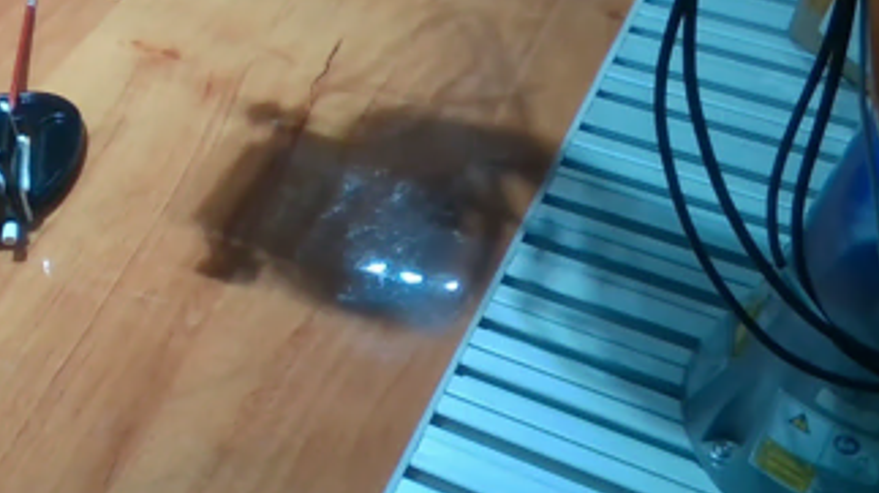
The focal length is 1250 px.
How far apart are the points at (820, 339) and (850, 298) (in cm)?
3.2
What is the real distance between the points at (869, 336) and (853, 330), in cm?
0.9
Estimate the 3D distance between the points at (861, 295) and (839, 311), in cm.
1.5
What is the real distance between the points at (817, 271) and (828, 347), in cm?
4.3
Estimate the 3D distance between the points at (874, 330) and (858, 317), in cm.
1.1
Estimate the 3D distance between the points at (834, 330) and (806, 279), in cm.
3.2
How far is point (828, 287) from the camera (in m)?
0.68
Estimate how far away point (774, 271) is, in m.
0.72
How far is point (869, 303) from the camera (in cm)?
66.8
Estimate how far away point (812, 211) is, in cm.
70.4
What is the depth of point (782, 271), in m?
0.72
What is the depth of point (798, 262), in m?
0.70
